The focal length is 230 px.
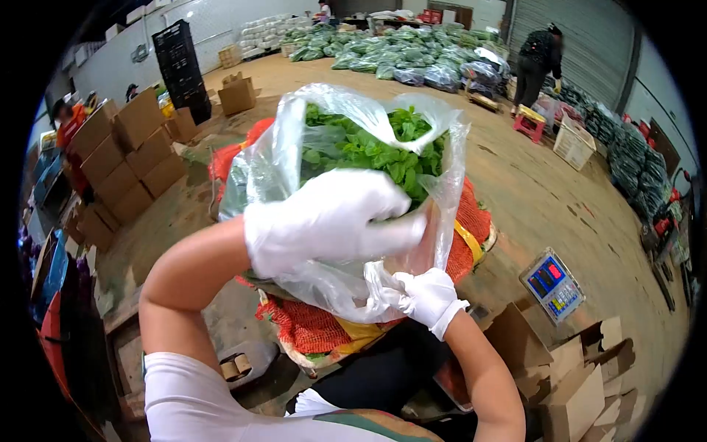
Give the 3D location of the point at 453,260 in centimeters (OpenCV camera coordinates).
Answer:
(21.1, 7.7, 47.8)

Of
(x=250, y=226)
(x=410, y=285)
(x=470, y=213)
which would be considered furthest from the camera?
(x=470, y=213)

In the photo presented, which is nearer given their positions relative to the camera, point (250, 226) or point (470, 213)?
point (250, 226)

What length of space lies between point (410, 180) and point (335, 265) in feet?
0.666

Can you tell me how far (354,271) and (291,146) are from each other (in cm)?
23.3

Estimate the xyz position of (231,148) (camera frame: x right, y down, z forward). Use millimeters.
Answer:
(-565, -342, 831)

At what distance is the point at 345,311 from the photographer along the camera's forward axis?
0.269m

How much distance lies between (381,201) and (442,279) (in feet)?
0.637

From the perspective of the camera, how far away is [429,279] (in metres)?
0.313

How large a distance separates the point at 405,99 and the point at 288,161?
0.317 m

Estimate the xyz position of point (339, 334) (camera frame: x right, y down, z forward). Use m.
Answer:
(-0.045, 0.226, 0.435)

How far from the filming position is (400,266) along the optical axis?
397 mm

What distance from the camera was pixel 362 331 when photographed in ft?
1.449

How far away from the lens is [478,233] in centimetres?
53.4

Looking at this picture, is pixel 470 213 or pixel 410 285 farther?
pixel 470 213

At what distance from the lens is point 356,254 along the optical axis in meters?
0.181

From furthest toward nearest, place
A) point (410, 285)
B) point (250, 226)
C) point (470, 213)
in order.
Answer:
point (470, 213), point (410, 285), point (250, 226)

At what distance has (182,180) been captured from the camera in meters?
1.226

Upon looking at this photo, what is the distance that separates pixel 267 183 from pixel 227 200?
10.0 centimetres

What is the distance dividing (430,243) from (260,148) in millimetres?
356

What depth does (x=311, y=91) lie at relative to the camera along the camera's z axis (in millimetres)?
403

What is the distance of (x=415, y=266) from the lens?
396mm
